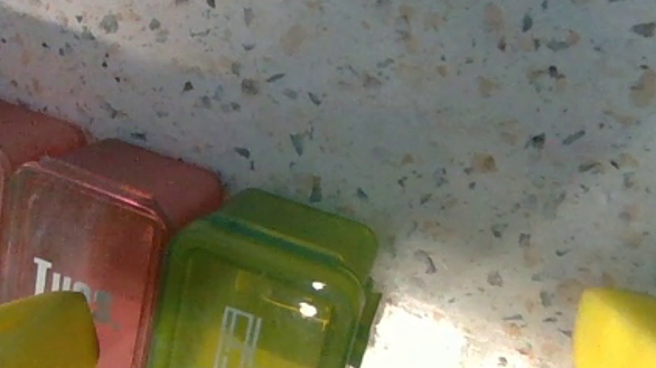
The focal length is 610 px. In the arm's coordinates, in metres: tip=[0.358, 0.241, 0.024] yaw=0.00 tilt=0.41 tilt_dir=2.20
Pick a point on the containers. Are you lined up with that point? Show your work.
Containers: at (56, 244)
Spot straight below the gripper: (331, 320)
Offset right in the image: about -0.040 m
Offset up in the image: about 0.012 m
Image right, in the arm's axes = (cos(yaw), sin(yaw)) = (cos(0.00), sin(0.00)) = (1.000, 0.000)
Image up, in the arm's axes = (-sin(yaw), cos(yaw)) = (0.000, 1.000)
Move = offset right * image right + offset up * image up = -0.040 * (1.000, 0.000) + 0.012 * (0.000, 1.000) = (-0.040, 0.012) m
Target = tip + move = (0.358, 0.241) + (-0.040, 0.012) = (0.318, 0.253) m
Distance to move = sqrt((-0.040)^2 + 0.012^2) = 0.042 m
Lined up (within 0.02 m)? 0.042 >= 0.02, so no
